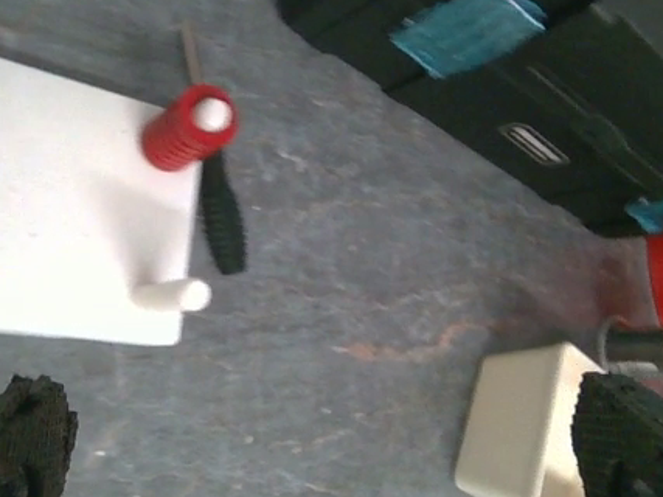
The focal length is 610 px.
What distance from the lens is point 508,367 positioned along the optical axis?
427 mm

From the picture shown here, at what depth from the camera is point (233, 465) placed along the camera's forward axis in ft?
1.071

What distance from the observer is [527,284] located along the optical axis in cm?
49.5

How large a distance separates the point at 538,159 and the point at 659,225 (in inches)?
4.88

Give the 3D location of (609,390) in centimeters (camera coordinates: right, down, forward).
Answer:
(4.2, 2.1, 9.2)

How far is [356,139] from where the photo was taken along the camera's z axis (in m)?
0.412

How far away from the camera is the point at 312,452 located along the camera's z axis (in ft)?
1.167

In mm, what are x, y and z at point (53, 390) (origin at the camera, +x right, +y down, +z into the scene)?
(-44, 22, 96)

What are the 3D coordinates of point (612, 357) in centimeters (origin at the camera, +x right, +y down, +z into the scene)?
(25.0, 9.7, 54.2)

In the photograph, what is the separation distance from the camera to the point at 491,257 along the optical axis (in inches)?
18.68

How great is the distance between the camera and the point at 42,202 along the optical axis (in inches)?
10.92

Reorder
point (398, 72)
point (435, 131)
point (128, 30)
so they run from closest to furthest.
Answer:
point (128, 30)
point (398, 72)
point (435, 131)

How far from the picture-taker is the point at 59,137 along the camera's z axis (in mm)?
286

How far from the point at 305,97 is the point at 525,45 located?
13.9 centimetres

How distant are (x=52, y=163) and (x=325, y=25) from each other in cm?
19.0

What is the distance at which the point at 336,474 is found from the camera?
363 millimetres

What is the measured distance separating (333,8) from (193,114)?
14.3cm

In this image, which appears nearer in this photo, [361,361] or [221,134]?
[221,134]

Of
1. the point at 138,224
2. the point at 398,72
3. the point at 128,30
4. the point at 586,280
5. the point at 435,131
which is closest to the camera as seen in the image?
the point at 138,224

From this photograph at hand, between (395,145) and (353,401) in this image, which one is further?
(395,145)

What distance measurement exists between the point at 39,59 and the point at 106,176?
0.069 m

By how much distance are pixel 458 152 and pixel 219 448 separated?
11.08 inches
